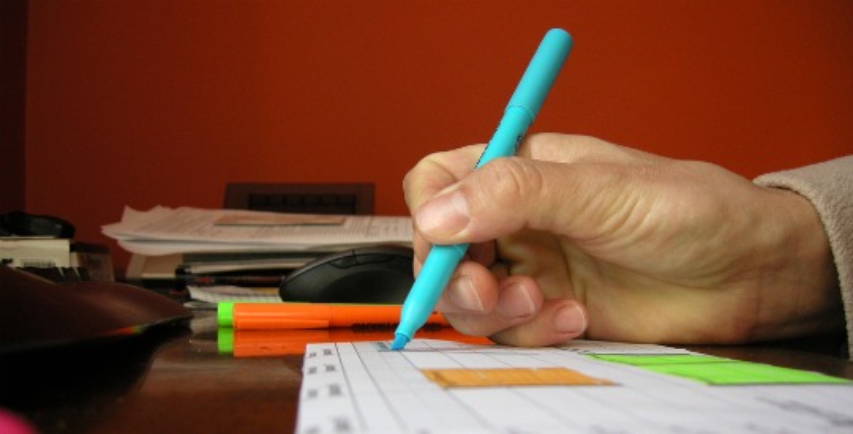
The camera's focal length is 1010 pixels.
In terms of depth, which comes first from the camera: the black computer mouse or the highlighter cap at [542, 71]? The highlighter cap is closer.
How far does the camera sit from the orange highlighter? The depth is 19.3 inches.
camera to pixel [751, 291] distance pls Approximately 17.9 inches.
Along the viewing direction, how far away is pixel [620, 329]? Roughly 18.6 inches.
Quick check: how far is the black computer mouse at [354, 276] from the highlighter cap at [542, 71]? Estimated: 6.3 inches.
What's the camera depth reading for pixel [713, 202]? Roughly 16.8 inches from the viewpoint.
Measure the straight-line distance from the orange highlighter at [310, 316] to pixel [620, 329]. Around 5.8 inches.
